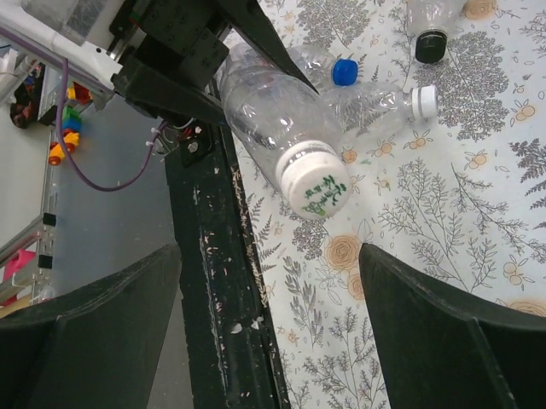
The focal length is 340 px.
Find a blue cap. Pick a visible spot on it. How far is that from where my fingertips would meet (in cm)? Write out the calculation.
Where the fingertips would meet: pixel (270, 251), depth ≈ 14.9 cm
Blue cap: pixel (345, 68), depth ≈ 38.8 cm
Forward = object depth - fingertip depth = 38.8 - 14.9 = 23.9 cm
Right of the fingertips ≈ 8.6 cm
Down from the fingertips ≈ -18.2 cm
Straight-line distance = √(forward² + right² + down²) = √(23.9² + 8.6² + (-18.2)²) = 31.2 cm
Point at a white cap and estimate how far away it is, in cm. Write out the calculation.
Position in the image: (423, 97)
Edges: (424, 87), (425, 118)
Size in the image = √((425 - 424)² + (118 - 87)²) = 31 px
Real size ≈ 2.9 cm
Distance from the camera = focal length · real size / size in the image = 340 · 2.9 / 31 = 31.8 cm
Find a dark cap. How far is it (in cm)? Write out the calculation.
Position in the image: (431, 42)
Edges: (431, 31), (431, 63)
Size in the image = 63 - 31 = 32 px
Real size ≈ 3.2 cm
Distance from the camera = focal length · real size / size in the image = 340 · 3.2 / 32 = 34.0 cm
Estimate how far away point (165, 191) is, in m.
0.579
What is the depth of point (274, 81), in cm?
18.6
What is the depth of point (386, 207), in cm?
35.8
